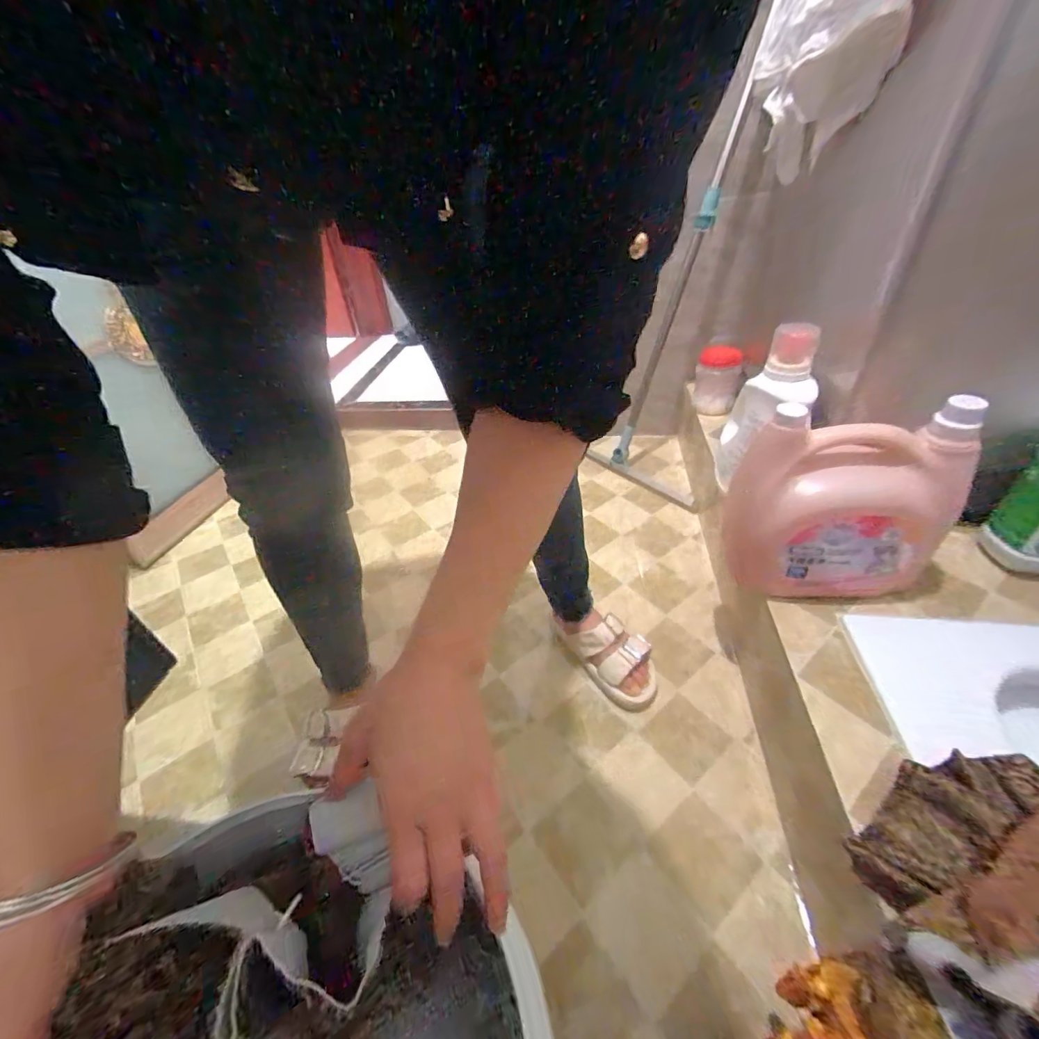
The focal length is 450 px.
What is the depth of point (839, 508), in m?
0.518
